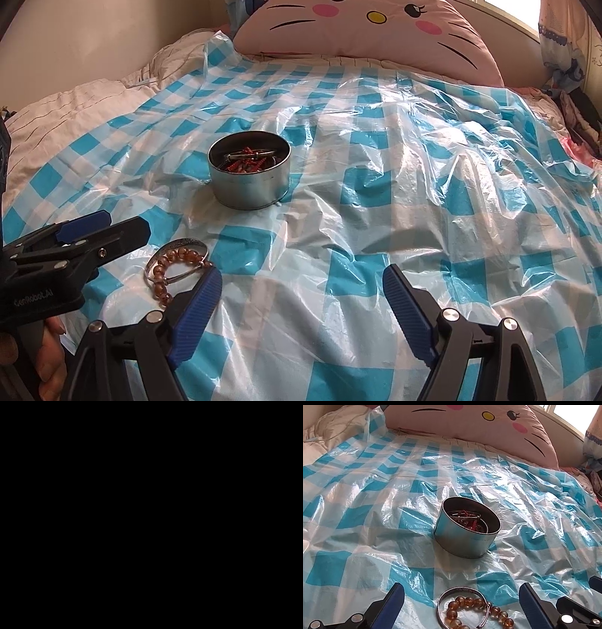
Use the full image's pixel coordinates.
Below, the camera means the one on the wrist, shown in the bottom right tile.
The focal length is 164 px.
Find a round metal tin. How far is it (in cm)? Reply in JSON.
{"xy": [466, 534], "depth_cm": 21.7}
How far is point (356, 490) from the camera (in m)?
0.266
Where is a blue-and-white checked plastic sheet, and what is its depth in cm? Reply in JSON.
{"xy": [337, 516], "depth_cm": 21.6}
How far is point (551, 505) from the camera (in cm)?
46.9
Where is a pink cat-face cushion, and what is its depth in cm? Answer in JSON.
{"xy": [477, 421], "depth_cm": 71.0}
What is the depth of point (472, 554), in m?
0.241
